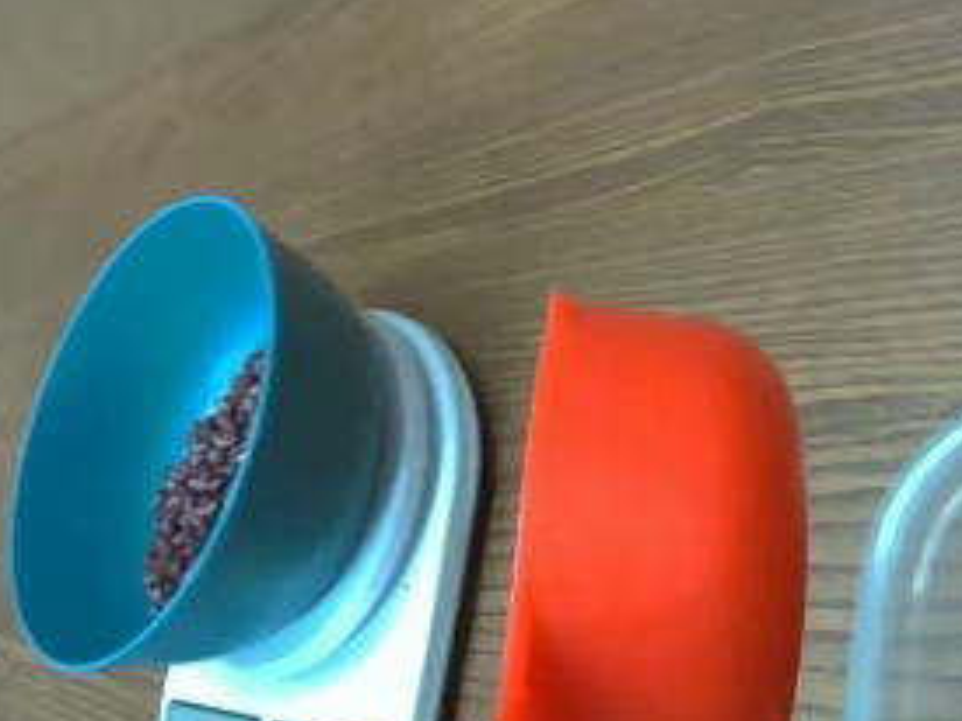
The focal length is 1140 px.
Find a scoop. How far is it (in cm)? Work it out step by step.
Pixel: (655, 617)
Edges: (517, 560), (802, 591)
Size in the image = sqrt((802 - 517)^2 + (591 - 560)^2) = 287 px
Physical size: about 3.2 cm
Distance from the camera = focal length * physical size / size in the image = 1140 * 3.2 / 287 = 12.7 cm
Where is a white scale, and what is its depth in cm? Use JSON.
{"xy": [299, 719], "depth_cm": 40.6}
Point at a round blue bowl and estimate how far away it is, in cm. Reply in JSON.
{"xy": [204, 295], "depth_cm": 44.6}
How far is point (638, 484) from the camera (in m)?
0.122
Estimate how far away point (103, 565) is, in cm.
43.6
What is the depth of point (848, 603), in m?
0.300
